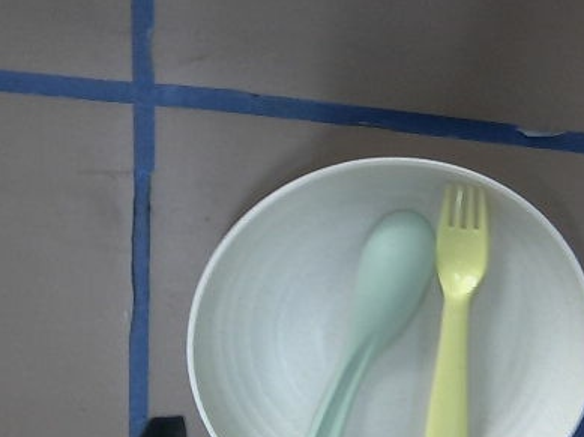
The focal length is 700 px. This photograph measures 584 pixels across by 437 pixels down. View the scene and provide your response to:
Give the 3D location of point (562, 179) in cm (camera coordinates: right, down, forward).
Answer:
(13.0, -1.9, 33.0)

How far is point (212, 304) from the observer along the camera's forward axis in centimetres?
33.0

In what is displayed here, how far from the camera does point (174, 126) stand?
332mm

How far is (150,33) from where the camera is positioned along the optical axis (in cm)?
32.2

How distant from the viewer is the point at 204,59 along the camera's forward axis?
324 mm

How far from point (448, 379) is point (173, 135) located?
179 mm

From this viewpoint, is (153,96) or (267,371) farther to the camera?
(267,371)

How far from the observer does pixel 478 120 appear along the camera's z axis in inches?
12.78

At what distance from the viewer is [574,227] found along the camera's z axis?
13.23 inches

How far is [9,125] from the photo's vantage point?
0.336 metres

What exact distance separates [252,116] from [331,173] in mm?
48

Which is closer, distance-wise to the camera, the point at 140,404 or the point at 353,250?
the point at 353,250

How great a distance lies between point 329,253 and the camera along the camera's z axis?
34.6cm

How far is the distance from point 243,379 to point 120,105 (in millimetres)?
143

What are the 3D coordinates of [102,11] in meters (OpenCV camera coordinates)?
(-0.082, -0.090, 0.321)

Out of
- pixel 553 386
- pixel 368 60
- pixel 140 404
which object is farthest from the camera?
pixel 140 404

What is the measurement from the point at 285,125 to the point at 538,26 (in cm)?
12.2

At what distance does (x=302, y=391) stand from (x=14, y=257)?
0.515 ft

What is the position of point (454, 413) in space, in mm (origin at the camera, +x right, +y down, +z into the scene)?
(83, 100, 349)

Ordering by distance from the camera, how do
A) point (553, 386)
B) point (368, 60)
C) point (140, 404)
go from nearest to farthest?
point (368, 60) → point (553, 386) → point (140, 404)

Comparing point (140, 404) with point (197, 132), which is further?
point (140, 404)

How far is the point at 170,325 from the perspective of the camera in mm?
362

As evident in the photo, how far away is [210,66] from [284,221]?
0.253 feet
